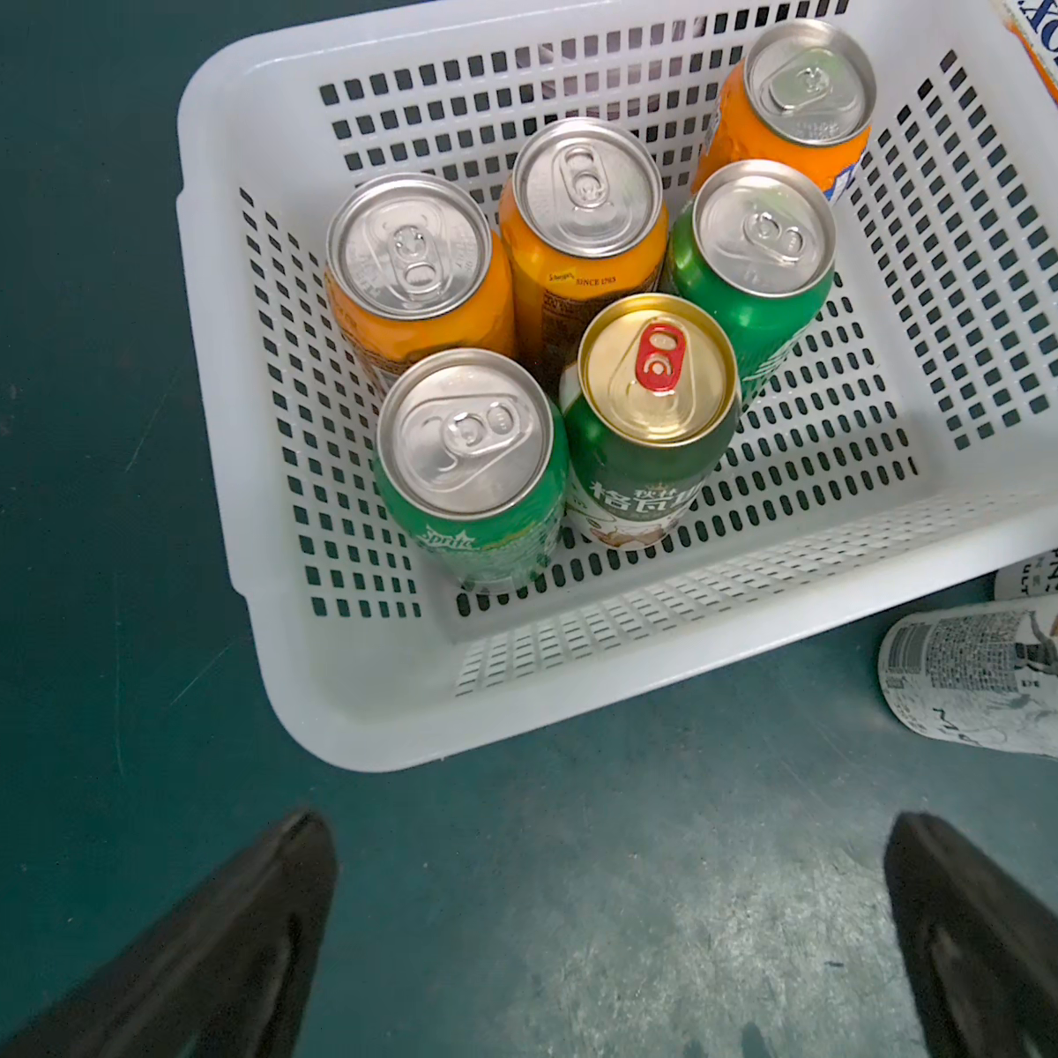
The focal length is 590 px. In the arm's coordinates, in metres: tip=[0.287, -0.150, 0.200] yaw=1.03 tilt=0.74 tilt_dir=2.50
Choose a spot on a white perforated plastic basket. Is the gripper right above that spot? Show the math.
White perforated plastic basket: pixel (598, 677)
Spot straight below the gripper: (577, 740)
Error right in the picture ≈ 0.003 m
Error up in the picture ≈ 0.025 m
Picture right, in the arm's axes = (cos(yaw), sin(yaw)) = (cos(1.03), sin(1.03)) = (0.515, 0.857)
Picture up, in the arm's axes = (-sin(yaw), cos(yaw)) = (-0.857, 0.515)
Move = error right × picture right + error up × picture up = 0.003 × (0.515, 0.857) + 0.025 × (-0.857, 0.515) = (-0.020, 0.015) m
Target = tip + move = (0.287, -0.150) + (-0.020, 0.015) = (0.267, -0.135) m
Distance to move = √((-0.020)² + 0.015²) = 0.025 m
Lined up (within 0.02 m)? 0.025 ≥ 0.02, so no
